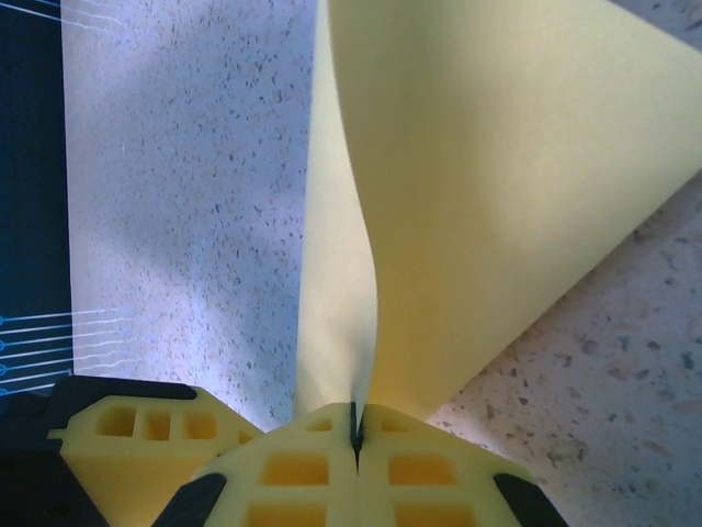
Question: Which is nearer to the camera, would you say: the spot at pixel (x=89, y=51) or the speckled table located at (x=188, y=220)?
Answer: The speckled table located at (x=188, y=220).

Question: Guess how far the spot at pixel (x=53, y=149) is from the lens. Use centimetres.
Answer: 61.8 cm.

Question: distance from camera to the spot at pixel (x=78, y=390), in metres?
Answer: 0.124 m.

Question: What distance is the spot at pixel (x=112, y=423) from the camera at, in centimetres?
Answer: 12.2 cm.

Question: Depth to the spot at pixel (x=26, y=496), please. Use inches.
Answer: 4.3 in.

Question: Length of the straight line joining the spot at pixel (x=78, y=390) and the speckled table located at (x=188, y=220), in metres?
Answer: 0.126 m.

